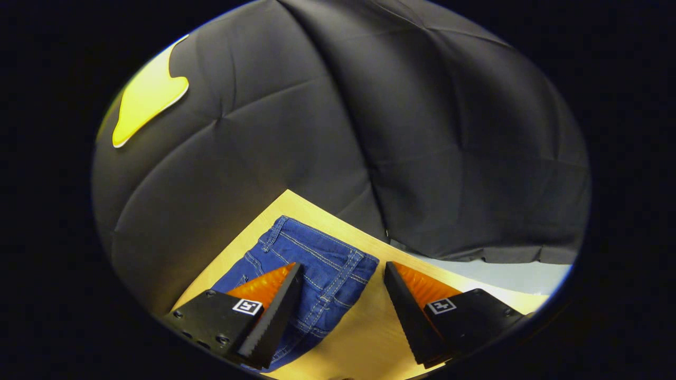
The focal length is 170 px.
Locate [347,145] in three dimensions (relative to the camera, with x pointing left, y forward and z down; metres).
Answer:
(-0.021, 0.410, -0.138)

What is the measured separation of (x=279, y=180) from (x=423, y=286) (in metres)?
0.292

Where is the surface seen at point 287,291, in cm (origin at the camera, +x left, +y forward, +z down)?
(3.6, 9.7, 7.7)

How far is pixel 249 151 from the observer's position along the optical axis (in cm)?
23.7

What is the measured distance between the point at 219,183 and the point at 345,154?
0.981 feet

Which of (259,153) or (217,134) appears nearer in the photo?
(217,134)

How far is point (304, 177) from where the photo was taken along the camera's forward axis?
348 millimetres

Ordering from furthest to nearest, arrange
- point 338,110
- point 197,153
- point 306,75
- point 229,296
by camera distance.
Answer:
point 338,110 > point 306,75 > point 197,153 > point 229,296

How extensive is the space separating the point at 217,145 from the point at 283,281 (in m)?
0.222

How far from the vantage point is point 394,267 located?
130 millimetres

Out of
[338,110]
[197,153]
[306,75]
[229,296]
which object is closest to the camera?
[229,296]

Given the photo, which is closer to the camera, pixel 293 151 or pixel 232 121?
pixel 232 121

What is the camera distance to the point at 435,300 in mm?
71

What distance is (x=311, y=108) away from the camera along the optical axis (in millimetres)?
290

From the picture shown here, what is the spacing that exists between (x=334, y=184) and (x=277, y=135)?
205mm

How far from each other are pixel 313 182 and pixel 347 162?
11.6cm

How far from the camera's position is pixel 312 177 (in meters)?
0.362

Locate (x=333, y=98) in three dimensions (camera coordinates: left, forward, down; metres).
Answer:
(0.012, 0.319, -0.238)

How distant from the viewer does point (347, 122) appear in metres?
0.382

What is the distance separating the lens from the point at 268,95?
21.6 cm

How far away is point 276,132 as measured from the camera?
0.261 metres

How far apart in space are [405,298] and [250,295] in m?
0.100
